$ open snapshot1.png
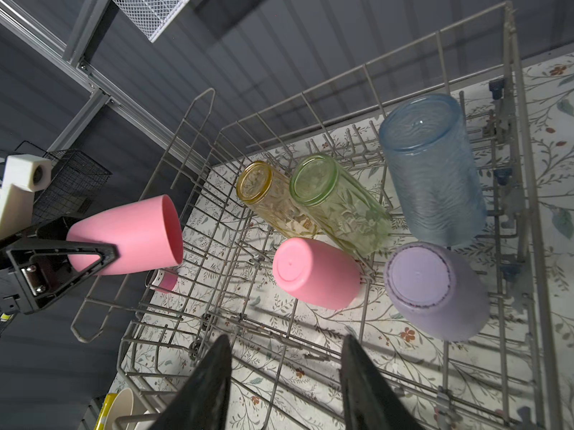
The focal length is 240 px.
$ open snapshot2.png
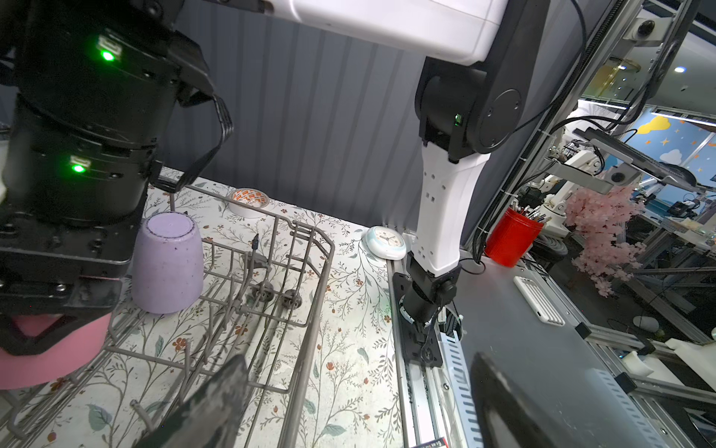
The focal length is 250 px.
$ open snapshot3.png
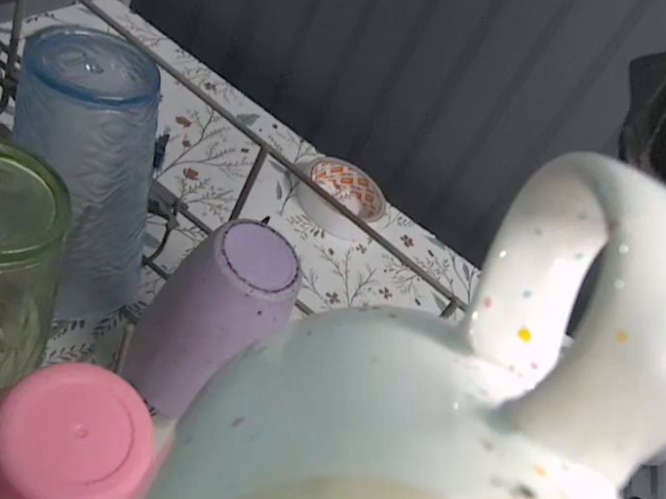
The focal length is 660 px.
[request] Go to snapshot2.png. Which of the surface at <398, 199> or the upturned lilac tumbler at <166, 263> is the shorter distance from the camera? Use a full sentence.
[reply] Between the surface at <398, 199> and the upturned lilac tumbler at <166, 263>, the one more in the foreground is the upturned lilac tumbler at <166, 263>.
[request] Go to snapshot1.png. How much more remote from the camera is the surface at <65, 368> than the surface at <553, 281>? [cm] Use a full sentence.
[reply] With the surface at <553, 281> set to zero depth, the surface at <65, 368> sits at 38cm.
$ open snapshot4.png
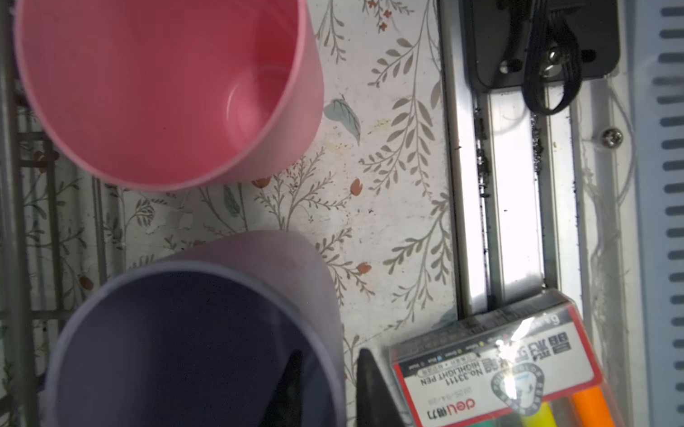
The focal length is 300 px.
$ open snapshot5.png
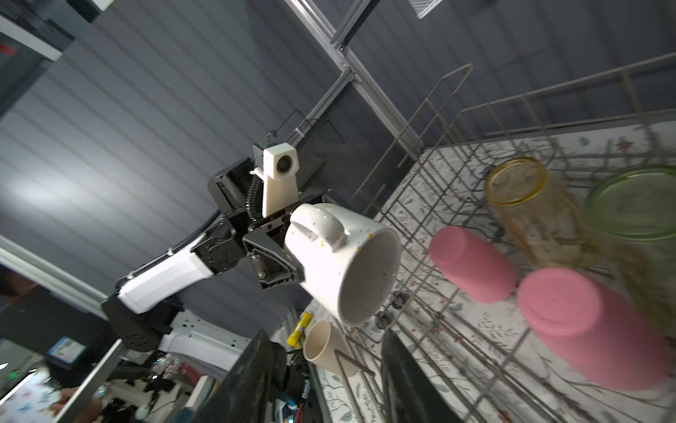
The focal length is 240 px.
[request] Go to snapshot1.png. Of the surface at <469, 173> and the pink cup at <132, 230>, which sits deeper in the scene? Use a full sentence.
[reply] Between the surface at <469, 173> and the pink cup at <132, 230>, the one lying at greater depth is the pink cup at <132, 230>.
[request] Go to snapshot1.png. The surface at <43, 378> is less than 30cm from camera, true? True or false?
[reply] false
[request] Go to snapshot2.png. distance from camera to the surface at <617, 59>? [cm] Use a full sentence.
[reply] The range from the camera to the surface at <617, 59> is 54cm.
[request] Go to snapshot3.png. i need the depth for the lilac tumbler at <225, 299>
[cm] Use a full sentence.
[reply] The camera is separated from the lilac tumbler at <225, 299> by 34cm.
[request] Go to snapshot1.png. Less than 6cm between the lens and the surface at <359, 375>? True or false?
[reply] false
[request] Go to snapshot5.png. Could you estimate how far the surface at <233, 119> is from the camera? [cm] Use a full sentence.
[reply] The surface at <233, 119> has a depth from the camera of 73cm.
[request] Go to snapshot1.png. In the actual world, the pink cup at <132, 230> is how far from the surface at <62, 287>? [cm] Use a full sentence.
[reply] The actual distance between the pink cup at <132, 230> and the surface at <62, 287> is close to 8cm.
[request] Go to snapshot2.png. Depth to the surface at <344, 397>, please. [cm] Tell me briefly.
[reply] The surface at <344, 397> appears at a camera distance of 35cm.
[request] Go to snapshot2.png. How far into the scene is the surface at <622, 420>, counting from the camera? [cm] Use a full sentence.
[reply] The surface at <622, 420> has a depth from the camera of 46cm.
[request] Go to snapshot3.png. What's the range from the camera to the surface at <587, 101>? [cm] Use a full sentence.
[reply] The distance from the camera to the surface at <587, 101> is 65cm.
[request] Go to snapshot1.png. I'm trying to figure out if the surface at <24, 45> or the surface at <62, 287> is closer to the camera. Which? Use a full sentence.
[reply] Weighing the surface at <24, 45> against the surface at <62, 287> for camera distance, the nearer is the surface at <62, 287>.
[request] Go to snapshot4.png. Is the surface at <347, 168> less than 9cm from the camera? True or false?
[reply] false
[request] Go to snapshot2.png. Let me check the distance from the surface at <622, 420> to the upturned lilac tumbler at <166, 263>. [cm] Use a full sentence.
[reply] From the surface at <622, 420> to the upturned lilac tumbler at <166, 263> it is 78cm.
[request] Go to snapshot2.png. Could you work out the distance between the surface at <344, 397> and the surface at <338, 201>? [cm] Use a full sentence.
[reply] The straight-line distance between the surface at <344, 397> and the surface at <338, 201> is 48cm.
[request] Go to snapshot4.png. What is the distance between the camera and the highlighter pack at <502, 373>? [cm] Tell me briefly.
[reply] The scene depth at the highlighter pack at <502, 373> is 16cm.
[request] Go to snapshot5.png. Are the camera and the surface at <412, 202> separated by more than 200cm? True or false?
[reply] false
